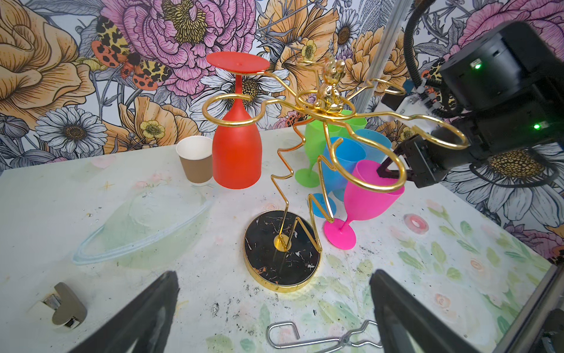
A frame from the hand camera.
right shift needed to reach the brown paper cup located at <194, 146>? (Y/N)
N
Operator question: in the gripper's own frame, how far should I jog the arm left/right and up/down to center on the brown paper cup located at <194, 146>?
Left by 188 millimeters and down by 80 millimeters
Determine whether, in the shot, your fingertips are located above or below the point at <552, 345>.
Above
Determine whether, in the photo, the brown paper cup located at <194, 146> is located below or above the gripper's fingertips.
Above
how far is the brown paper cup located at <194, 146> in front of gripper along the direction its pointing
Approx. 396 millimeters
